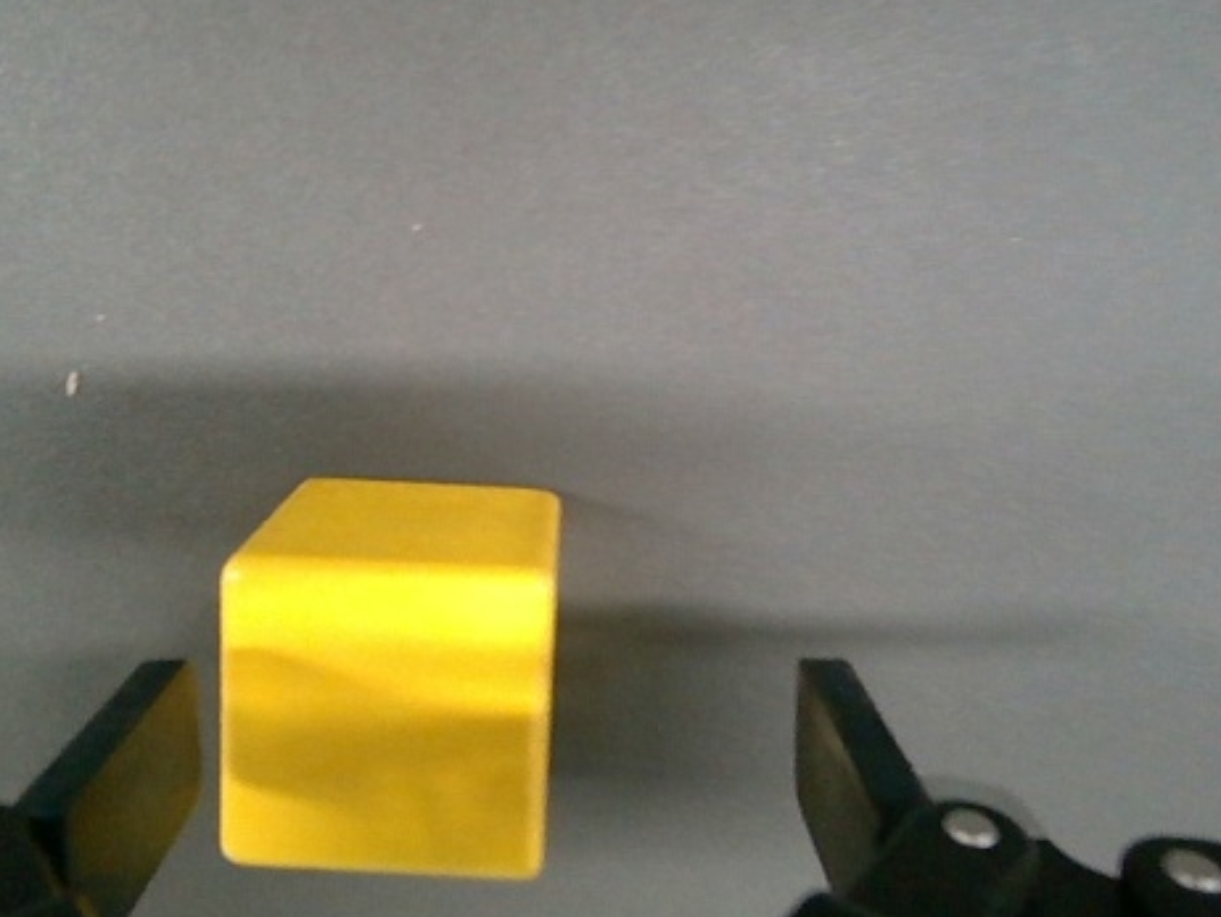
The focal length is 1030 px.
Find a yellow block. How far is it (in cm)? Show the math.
Pixel: (387, 609)
Edges: (224, 669), (551, 684)
Size in pixels = √((551 − 224)² + (684 − 669)²) = 327 px
Actual size ≈ 4.7 cm
Distance = focal length × actual size / size in pixels = 1030 × 4.7 / 327 = 14.8 cm
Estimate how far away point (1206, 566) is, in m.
0.196
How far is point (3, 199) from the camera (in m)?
0.191
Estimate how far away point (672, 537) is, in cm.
19.6
